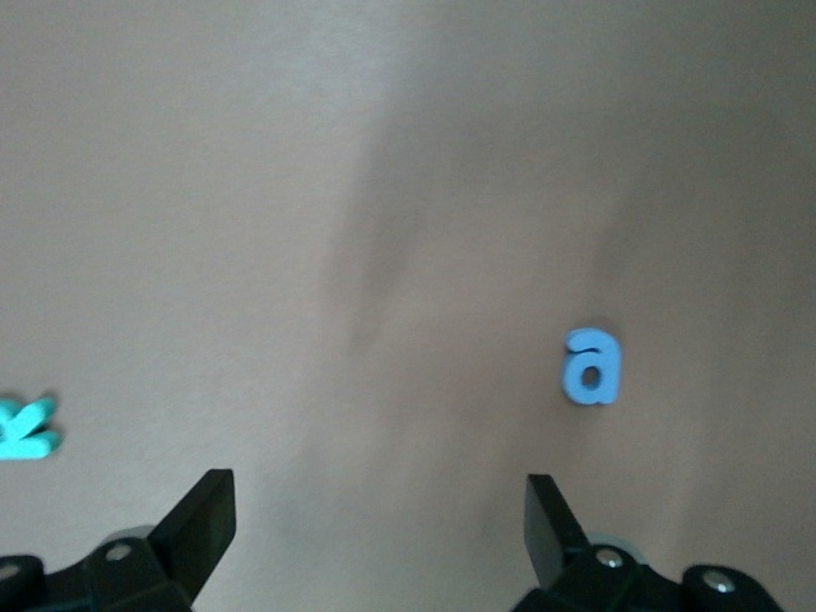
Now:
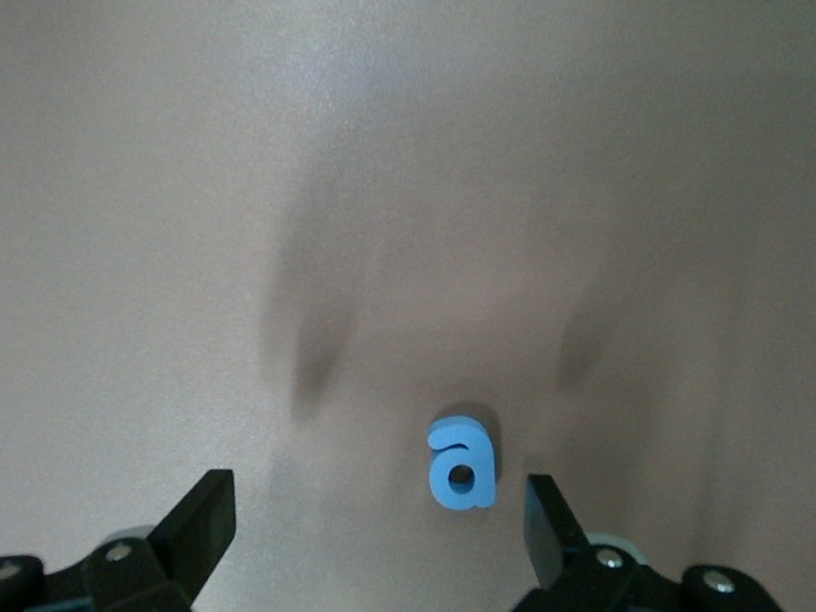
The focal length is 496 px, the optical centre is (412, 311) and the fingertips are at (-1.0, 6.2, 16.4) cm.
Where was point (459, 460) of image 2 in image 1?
[591, 362]
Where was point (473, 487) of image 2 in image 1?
[601, 385]
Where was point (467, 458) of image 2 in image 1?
[598, 360]
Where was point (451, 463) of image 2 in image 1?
[585, 364]
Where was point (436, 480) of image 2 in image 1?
[571, 377]
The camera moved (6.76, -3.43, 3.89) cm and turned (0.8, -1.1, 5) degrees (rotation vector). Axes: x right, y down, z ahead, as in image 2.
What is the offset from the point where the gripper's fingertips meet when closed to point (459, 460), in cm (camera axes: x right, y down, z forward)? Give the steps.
Match in image 1: (591, 362)
Lens distortion: small
Without the rotation = (591, 362) rotated by (-0.8, 1.1, -5) degrees = (606, 353)
Shift in x = 606 - 459 = 147 px
Pixels from centre = 606 - 412 = 194 px
Depth = (focal length * move right - pixels from centre * move ahead) / shift = (496 * 6.76 - 194 * 3.89) / 147 = (3352.96 - 754.66) / 147 = 2598.3 / 147 = 17.7 cm
Right of the camera = (x - centre x) * depth / focal length = (459 - 412) * 17.7 / 496 = 1.7 cm
Down from the camera = (y - centre y) * depth / focal length = (460 - 311) * 17.7 / 496 = 5.3 cm
From the fingertips = (right, down, depth) - fingertips = (1.7, 5.3, 17.7) - (-1.0, 6.2, 16.4) = (2.7, -0.9, 1.3) cm
Between the fingers? maybe
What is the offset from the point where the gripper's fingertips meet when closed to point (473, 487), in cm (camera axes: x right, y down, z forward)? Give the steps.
Match in image 1: (601, 385)
Lens distortion: small
Without the rotation = (601, 385) rotated by (-0.8, 1.1, -5) degrees = (618, 375)
Shift in x = 618 - 473 = 145 px
Pixels from centre = 618 - 412 = 206 px
Depth = (focal length * move right - pixels from centre * move ahead) / shift = (496 * 6.76 - 206 * 3.89) / 145 = (3352.96 - 801.34) / 145 = 2551.62 / 145 = 17.6 cm
Right of the camera = (x - centre x) * depth / focal length = (473 - 412) * 17.6 / 496 = 2.2 cm
Down from the camera = (y - centre y) * depth / focal length = (487 - 311) * 17.6 / 496 = 6.2 cm
From the fingertips = (right, down, depth) - fingertips = (2.2, 6.2, 17.6) - (-1.0, 6.2, 16.4) = (3.2, 0.0, 1.2) cm
Between the fingers? maybe
